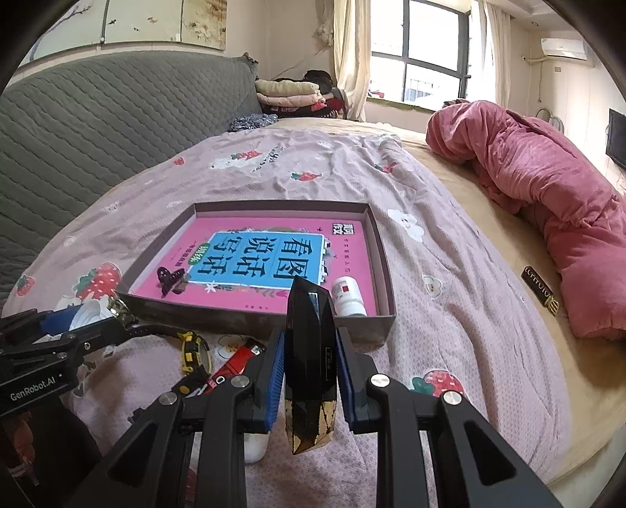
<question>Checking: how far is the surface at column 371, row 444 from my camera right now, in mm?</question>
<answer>Along the camera's viewing axis, the surface at column 371, row 444 is 141 mm out.</answer>
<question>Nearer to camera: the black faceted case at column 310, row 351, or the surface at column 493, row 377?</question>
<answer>Between the black faceted case at column 310, row 351 and the surface at column 493, row 377, the lens is nearest to the black faceted case at column 310, row 351.</answer>
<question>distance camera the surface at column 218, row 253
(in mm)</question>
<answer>The z-distance from the camera to the surface at column 218, row 253 is 306 mm.</answer>
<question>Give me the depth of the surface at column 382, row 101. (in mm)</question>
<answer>The depth of the surface at column 382, row 101 is 2177 mm.</answer>
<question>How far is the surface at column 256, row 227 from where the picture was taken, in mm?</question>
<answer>The surface at column 256, row 227 is at a depth of 357 mm.</answer>
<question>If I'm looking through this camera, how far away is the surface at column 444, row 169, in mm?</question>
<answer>In camera coordinates, the surface at column 444, row 169 has a depth of 698 mm.</answer>
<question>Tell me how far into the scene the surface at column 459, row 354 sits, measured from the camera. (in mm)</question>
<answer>The camera is separated from the surface at column 459, row 354 by 196 mm.</answer>
